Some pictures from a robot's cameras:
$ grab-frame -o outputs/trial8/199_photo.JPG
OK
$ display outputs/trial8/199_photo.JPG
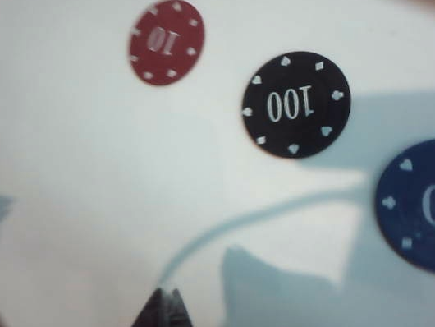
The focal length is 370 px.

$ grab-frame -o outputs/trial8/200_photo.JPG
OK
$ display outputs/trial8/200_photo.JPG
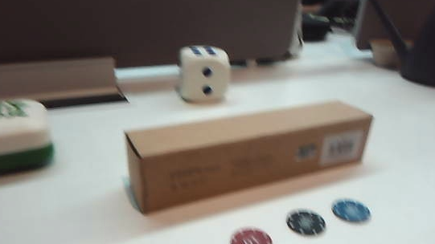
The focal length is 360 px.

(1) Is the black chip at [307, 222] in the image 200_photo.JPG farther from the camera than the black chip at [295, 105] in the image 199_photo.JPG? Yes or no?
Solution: yes
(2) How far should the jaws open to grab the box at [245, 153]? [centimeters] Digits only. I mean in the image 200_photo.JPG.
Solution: 8
